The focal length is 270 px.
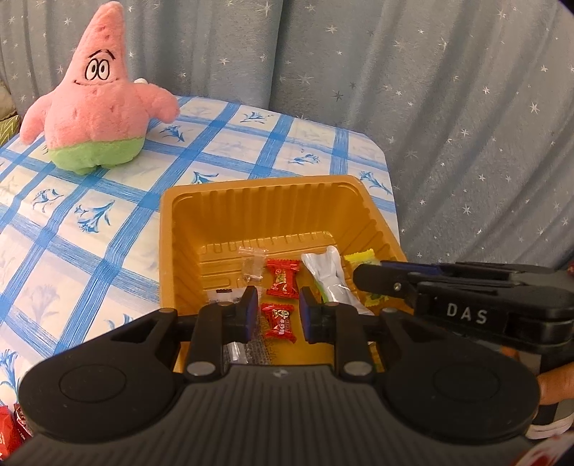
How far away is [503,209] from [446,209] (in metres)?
0.188

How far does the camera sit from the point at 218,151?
0.410 m

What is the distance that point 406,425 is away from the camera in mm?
39

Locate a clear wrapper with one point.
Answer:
[253, 267]

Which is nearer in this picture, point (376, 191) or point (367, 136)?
point (376, 191)

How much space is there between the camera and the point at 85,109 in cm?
24.2

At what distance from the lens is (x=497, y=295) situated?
85 mm

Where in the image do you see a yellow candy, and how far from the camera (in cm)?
(361, 259), 19.4 cm

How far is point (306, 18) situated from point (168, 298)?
570mm

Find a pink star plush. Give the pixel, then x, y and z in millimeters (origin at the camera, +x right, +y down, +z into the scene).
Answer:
(97, 104), at (-227, -152, 250)

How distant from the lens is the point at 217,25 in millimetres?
414

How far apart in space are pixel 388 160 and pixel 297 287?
484 mm

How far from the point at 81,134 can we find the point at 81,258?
154mm

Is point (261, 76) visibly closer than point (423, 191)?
Yes

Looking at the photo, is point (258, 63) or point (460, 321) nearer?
point (460, 321)

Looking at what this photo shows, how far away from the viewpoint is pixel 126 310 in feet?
0.736

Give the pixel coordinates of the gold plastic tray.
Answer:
(258,201)

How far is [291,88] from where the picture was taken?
1.868ft

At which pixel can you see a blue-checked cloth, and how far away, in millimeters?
(108,229), 276 millimeters

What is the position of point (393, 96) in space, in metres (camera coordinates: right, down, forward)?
(0.247, -0.285, 0.496)

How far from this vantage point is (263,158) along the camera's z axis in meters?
0.414

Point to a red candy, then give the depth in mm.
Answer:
[278,320], 226 mm

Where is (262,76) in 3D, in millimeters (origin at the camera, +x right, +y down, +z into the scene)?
(-36, -310, 487)
